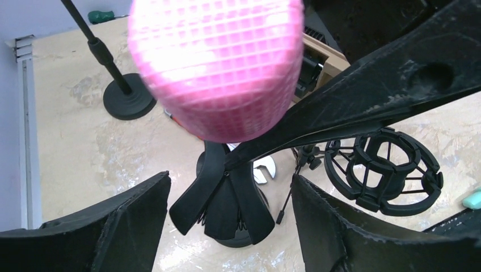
Report the 3D vector pointing from the gripper's fingertips to the pink microphone. Axes: x forward, y right, z down. Units: meters.
-0.100, 0.003, -0.042
